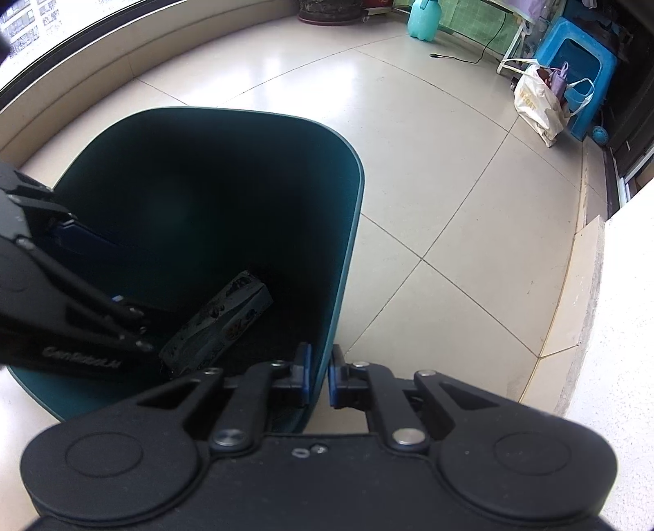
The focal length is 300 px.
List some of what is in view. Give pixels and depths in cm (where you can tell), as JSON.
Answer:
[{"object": "low window ledge", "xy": [122, 44]}, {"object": "black cable", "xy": [475, 62]}, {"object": "blue plastic stool", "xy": [576, 61]}, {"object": "white shopping bag", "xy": [536, 104], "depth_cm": 60.8}, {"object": "teal spray jug", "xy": [425, 18]}]

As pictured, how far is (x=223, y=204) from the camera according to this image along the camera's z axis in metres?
0.227

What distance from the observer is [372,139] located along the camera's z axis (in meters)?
0.559

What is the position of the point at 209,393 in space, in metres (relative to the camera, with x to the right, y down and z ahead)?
(-0.032, 0.031, 0.072)

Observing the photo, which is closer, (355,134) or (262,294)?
(262,294)

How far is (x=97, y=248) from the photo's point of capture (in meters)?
0.181

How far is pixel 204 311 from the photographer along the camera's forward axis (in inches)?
12.21

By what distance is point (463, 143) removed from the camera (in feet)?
1.926

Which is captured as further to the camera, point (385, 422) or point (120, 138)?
point (120, 138)

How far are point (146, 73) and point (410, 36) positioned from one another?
972mm

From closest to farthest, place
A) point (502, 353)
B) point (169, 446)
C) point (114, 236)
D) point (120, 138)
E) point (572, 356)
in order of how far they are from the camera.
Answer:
point (169, 446) → point (120, 138) → point (114, 236) → point (572, 356) → point (502, 353)

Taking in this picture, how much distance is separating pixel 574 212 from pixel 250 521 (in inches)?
32.28

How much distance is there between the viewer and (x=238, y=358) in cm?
32.8

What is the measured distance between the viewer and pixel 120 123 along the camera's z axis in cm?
14.9

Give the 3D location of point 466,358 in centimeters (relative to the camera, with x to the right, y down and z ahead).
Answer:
(19.6, 11.7, 38.6)

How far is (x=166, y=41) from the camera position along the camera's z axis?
2.082 ft

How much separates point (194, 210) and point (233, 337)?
0.509 ft

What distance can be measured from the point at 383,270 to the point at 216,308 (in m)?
0.240
